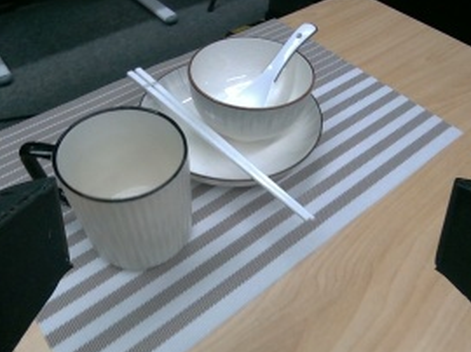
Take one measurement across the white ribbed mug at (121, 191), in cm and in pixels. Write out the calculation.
Actual span ≈ 12.1 cm
Endpoints: (89, 116), (154, 266)
Span in the image = √((154 − 89)² + (266 − 116)²) = 163 px
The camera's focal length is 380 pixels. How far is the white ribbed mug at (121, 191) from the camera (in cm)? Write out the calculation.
Depth = focal length × actual span / span in the image = 380 × 12.1 / 163 = 28.2 cm
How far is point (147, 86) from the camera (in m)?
0.378
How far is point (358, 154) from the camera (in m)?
0.392
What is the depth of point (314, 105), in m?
0.389
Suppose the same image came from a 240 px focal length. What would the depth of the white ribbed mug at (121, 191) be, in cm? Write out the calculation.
Depth = focal length × actual span / span in the image = 240 × 12.1 / 163 = 17.8 cm
